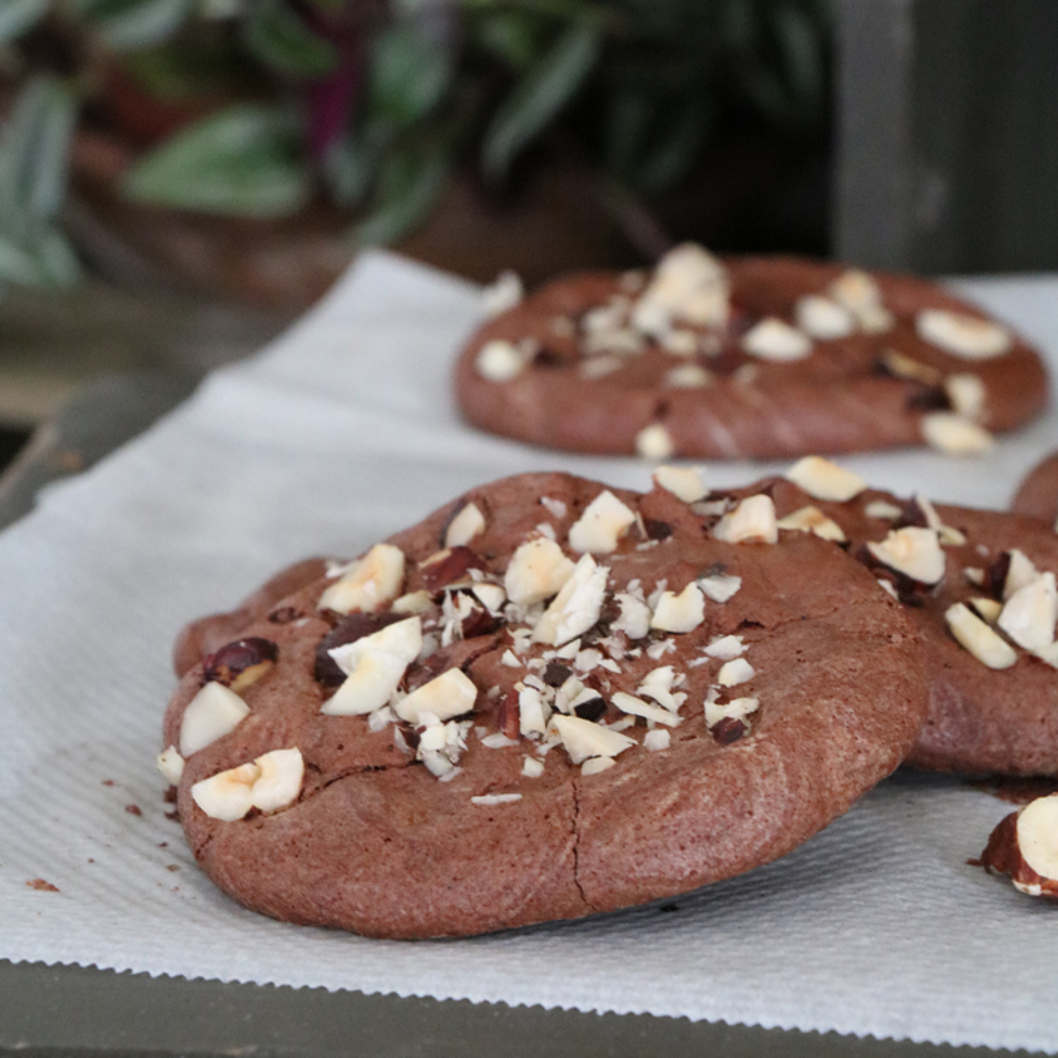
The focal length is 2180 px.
Q: What size is the white nut piece near 251,786 along its longest edge?
A: 25 millimetres
B: 13 millimetres
A: B
Q: Compute the real length of the large chocolate cookie near 541,715.
A: 11 millimetres
B: 45 millimetres
C: 89 millimetres
D: 22 millimetres
A: C
Q: In the real world, how wide is the green leaf near 228,167?
A: 28 millimetres
Q: how long the green leaf near 228,167 is?
A: 33 millimetres
B: 48 millimetres
C: 23 millimetres
D: 69 millimetres
A: B
Q: What's the depth of the large chocolate cookie near 541,715 in this frame?
A: 258 millimetres
B: 659 millimetres
C: 412 millimetres
A: A
